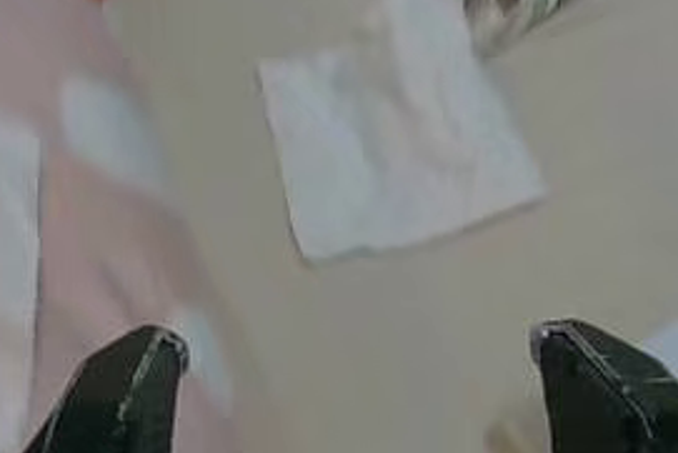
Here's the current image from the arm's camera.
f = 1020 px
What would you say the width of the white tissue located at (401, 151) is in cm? The white tissue located at (401, 151): about 8.8 cm.
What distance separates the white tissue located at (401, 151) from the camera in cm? The depth is 37.3 cm.
